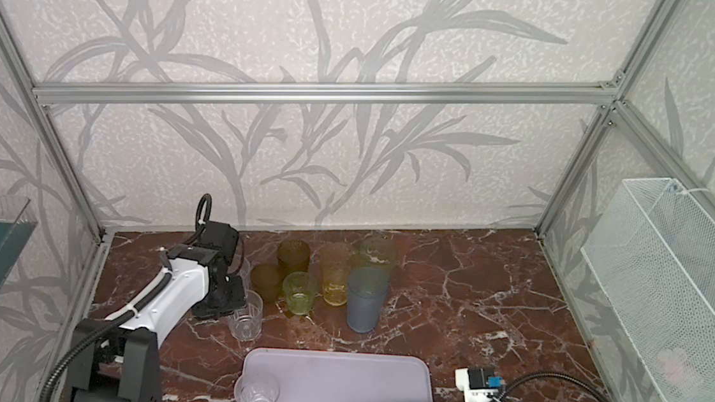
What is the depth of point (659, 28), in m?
0.86
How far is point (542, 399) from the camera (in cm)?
93.8
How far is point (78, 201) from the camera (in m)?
1.15
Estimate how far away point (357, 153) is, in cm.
112.1
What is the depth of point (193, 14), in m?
0.87
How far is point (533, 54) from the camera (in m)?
0.93
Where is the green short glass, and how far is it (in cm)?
(300, 287), 107.2 cm
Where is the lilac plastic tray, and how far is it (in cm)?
(355, 397), 96.7 cm
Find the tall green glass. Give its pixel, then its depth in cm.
(377, 244), 127.0 cm
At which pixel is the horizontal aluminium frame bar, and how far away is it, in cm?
(578, 94), 96.9 cm
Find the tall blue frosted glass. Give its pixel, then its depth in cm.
(368, 284), 103.5 cm
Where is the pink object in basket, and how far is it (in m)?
(671, 362), 0.766 m
